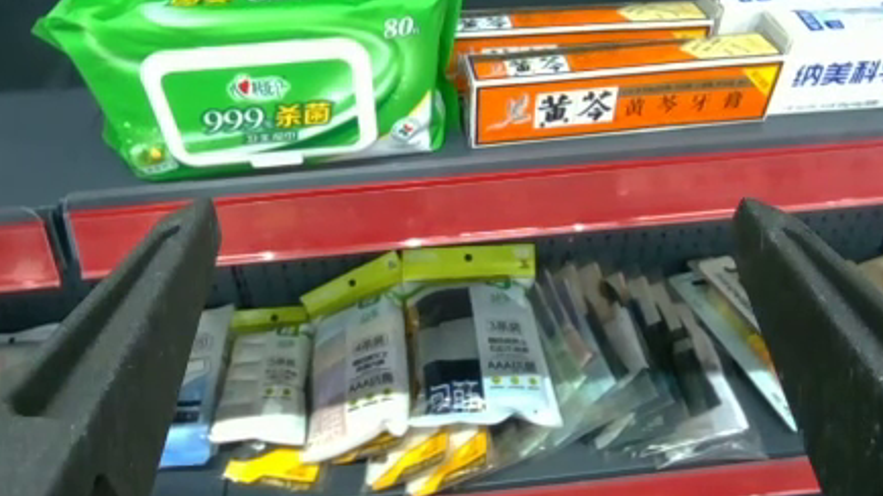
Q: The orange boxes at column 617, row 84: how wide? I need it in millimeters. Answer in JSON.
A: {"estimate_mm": 54}
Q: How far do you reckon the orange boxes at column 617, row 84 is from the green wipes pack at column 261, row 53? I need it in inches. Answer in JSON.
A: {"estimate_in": 8.5}
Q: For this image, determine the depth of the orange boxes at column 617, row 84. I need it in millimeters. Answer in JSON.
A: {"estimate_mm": 415}
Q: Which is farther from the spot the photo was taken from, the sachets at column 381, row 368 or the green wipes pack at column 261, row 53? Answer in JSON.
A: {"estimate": "sachets"}
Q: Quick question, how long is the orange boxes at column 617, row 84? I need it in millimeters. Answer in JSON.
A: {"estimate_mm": 201}
